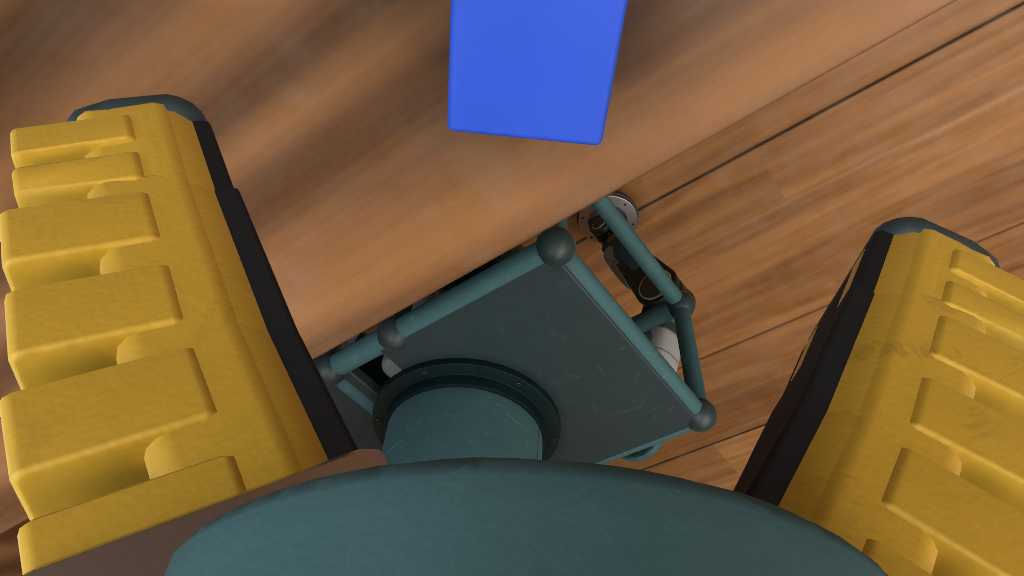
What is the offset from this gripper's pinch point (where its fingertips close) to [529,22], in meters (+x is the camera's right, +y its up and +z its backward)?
(0.000, 0.058, -0.060)

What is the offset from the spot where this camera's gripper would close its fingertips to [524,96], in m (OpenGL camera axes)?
(-0.001, 0.044, -0.072)

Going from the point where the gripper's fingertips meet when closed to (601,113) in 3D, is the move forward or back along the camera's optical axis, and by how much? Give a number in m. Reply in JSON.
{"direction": "forward", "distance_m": 0.074}

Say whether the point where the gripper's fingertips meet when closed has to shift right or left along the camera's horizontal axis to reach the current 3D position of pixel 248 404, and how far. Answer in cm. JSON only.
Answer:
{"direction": "left", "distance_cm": 2.8}

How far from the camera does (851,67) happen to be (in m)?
1.01

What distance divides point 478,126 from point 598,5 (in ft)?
0.14

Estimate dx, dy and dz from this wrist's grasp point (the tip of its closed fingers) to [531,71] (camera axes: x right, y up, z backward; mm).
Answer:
(1, 49, -68)

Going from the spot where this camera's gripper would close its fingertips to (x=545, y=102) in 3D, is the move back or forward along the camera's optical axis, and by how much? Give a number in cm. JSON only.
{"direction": "forward", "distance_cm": 7.3}

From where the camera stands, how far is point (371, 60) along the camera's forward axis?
0.23 metres

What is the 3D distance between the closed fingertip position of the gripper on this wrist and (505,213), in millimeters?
144

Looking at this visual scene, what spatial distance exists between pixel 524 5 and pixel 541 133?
1.34 inches

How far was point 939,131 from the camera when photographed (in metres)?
1.07

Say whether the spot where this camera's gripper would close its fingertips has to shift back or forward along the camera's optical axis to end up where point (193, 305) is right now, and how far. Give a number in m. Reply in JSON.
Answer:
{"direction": "back", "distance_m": 0.043}

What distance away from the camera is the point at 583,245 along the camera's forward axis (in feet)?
4.06

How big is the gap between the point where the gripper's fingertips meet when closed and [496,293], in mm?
540

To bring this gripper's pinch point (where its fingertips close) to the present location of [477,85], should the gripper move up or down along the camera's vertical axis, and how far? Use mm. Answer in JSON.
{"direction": "up", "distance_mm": 46}

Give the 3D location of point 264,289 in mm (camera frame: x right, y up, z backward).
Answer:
(-27, 0, -82)

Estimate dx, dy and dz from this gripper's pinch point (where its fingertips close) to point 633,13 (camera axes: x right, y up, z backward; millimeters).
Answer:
(31, 73, -95)

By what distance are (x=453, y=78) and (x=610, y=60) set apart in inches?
1.57

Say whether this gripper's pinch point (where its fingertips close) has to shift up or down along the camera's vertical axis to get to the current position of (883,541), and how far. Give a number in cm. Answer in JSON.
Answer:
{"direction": "down", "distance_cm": 2.9}
